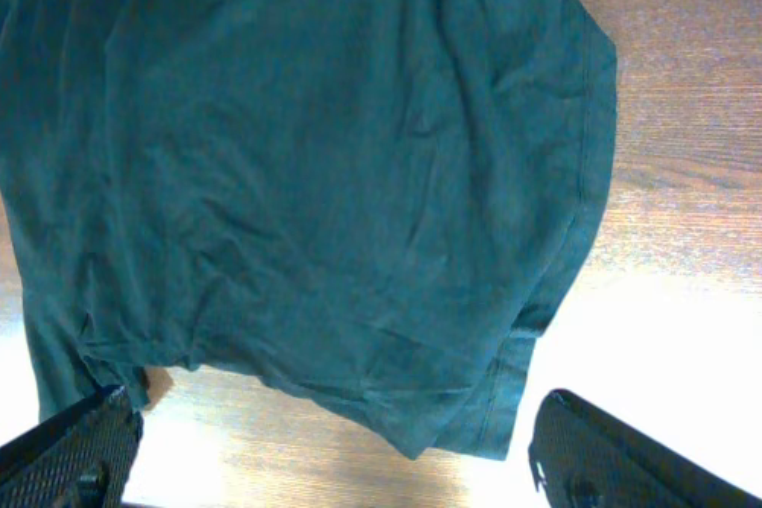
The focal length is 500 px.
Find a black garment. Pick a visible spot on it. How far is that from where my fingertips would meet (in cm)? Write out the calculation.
Where the fingertips would meet: pixel (333, 414), depth ≈ 9.5 cm
Black garment: pixel (300, 151), depth ≈ 41.7 cm
Ahead = object depth − fingertip depth = 41.7 − 9.5 = 32.2 cm
Right of the fingertips ≈ -2.9 cm
Down from the fingertips ≈ -10.4 cm
Straight-line distance = √(ahead² + right² + down²) = √(32.2² + (-2.9)² + (-10.4)²) = 34.0 cm
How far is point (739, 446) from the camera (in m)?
0.36
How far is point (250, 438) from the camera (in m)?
0.45
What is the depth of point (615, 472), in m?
0.07
